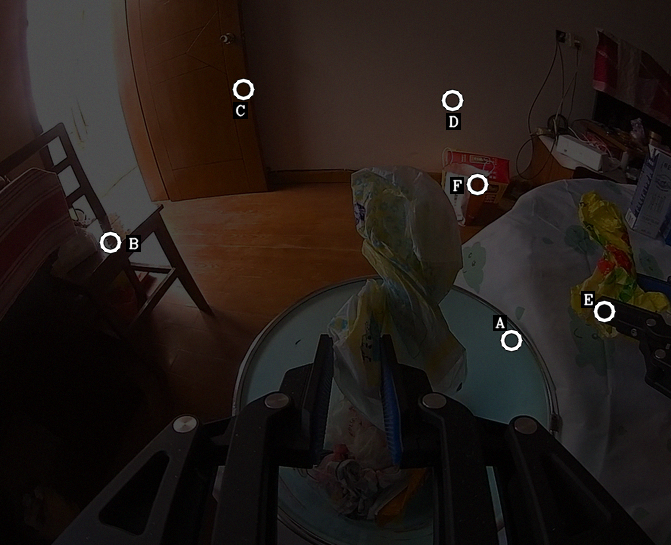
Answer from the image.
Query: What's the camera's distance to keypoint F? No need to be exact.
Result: Approximately 1.2 meters.
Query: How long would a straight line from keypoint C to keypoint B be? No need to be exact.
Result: About 1.1 meters apart.
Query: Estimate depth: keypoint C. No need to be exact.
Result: About 1.4 meters from the camera.
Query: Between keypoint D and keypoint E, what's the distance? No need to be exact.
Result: roughly 1.6 meters
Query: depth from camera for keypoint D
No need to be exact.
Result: Roughly 1.3 meters.
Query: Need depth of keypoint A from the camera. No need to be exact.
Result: Somewhere near 0.2 meters.
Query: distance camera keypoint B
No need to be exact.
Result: Close to 0.7 meters.
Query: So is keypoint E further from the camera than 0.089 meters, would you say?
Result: yes
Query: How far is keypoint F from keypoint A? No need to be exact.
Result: Around 1.2 meters, point to point.
